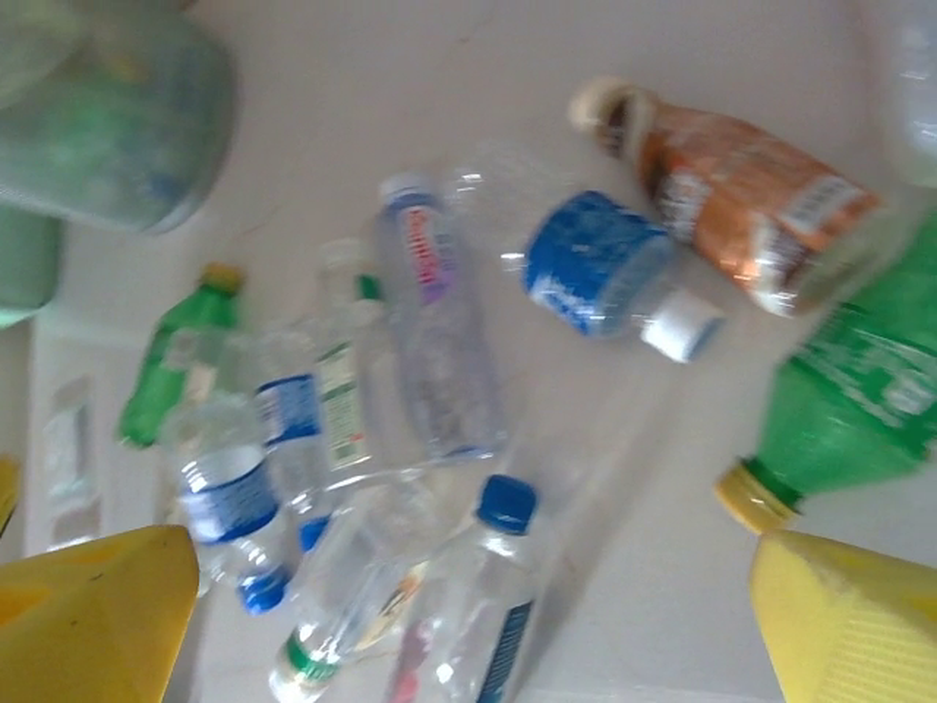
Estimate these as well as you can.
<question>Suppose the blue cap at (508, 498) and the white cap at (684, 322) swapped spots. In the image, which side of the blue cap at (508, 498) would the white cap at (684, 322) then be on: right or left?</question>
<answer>left</answer>
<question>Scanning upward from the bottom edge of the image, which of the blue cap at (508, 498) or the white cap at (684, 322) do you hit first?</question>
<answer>the blue cap</answer>
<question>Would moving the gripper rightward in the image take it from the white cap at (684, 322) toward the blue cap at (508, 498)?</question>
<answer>no</answer>
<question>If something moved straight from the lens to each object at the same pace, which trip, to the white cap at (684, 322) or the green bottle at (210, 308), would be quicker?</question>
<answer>the white cap</answer>
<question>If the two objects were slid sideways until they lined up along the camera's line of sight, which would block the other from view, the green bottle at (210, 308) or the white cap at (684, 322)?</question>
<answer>the white cap</answer>
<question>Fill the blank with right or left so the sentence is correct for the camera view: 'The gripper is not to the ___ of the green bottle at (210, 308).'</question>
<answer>left</answer>
